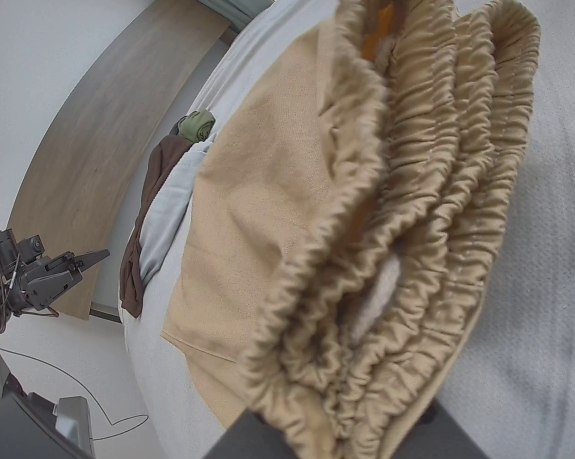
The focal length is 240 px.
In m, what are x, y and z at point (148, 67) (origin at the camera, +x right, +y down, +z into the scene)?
(-0.636, -0.664, 0.859)

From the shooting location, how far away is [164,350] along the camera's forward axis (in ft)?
0.951

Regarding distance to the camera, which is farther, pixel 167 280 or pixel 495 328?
pixel 167 280

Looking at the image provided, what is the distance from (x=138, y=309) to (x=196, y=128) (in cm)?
37.5

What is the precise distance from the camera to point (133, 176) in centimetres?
86.8

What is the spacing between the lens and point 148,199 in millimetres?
508

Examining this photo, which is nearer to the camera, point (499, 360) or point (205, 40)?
point (499, 360)

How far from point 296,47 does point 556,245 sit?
162 mm

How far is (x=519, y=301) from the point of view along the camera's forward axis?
0.179ft

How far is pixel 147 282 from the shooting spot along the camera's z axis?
1.534 feet

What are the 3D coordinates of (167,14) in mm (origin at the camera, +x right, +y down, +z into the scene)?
(-645, -993, 865)

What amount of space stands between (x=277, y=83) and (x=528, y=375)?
0.590 ft

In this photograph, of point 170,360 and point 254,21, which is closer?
point 170,360

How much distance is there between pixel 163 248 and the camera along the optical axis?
1.373 ft

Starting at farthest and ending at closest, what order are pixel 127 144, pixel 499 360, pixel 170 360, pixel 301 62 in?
pixel 127 144 → pixel 170 360 → pixel 301 62 → pixel 499 360

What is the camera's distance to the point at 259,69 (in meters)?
0.392

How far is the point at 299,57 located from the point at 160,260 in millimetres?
412

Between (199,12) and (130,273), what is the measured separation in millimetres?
1281

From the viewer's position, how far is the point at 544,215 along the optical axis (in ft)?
0.175

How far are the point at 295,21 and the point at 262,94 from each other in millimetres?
389

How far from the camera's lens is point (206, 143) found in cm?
40.5

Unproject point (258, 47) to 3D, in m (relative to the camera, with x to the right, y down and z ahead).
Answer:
(-0.088, -0.423, 0.483)

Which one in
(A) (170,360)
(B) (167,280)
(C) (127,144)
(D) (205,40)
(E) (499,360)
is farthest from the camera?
(D) (205,40)
